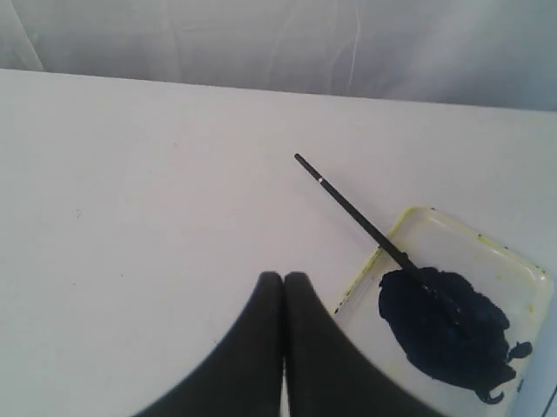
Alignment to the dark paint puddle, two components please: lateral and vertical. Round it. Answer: 20cm right, 26cm down.
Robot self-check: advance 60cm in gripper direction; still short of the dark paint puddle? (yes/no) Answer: No.
